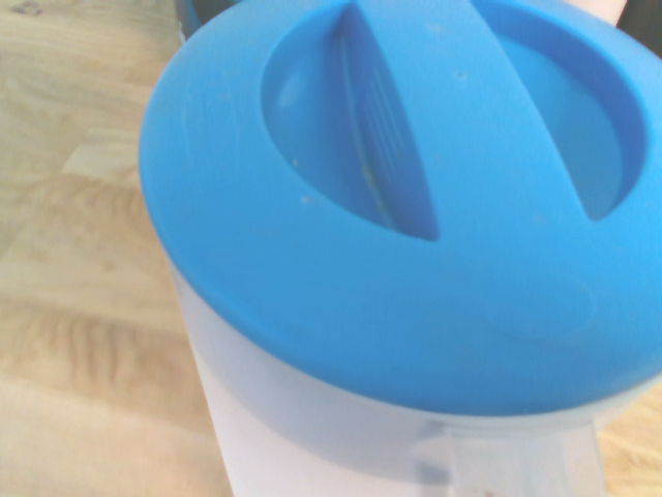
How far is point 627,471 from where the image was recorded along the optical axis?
35.5 cm

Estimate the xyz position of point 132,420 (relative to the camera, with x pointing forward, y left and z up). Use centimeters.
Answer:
(34.6, 10.9, -9.8)

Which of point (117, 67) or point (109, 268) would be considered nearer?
point (109, 268)

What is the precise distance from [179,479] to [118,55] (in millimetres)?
341

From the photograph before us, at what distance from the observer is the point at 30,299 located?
0.38m

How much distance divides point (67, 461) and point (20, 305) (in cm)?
10.2

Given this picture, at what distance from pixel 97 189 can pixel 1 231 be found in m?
0.06

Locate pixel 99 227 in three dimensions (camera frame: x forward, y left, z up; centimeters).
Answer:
(41.5, 15.3, 1.0)

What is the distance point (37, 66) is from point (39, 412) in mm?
283

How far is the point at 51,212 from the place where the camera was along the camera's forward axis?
0.42 metres

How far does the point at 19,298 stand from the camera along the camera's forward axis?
380 mm

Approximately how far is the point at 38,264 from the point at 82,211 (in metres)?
0.05

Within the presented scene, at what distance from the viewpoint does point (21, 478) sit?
1.062 ft

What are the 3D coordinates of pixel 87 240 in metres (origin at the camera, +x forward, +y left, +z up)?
(0.408, 0.158, 0.001)

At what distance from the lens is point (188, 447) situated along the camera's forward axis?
0.34 meters

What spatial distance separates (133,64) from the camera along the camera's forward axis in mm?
505

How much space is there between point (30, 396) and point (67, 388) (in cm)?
1.9

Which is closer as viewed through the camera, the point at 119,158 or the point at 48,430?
the point at 48,430

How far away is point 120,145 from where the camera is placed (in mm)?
456

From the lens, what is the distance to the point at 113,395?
353 millimetres
